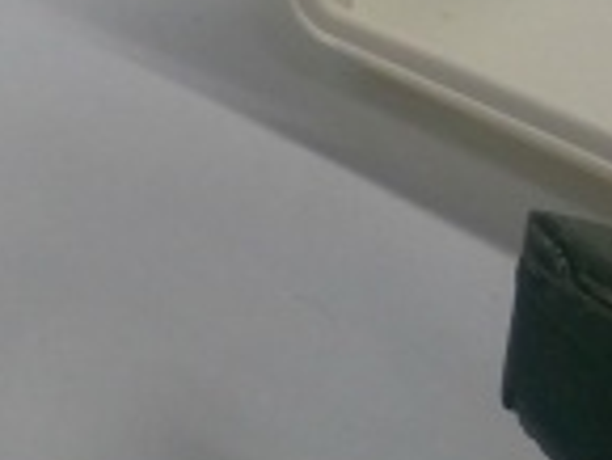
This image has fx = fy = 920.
Query: Along the viewing direction, how far away is the spot at 120,179?
Result: Approximately 177mm
Query: depth of the spot at 259,48
Result: Approximately 206mm
Query: From the camera's point of view, is the spot at 415,107 more than 340mm away? Return a boolean.
Result: False
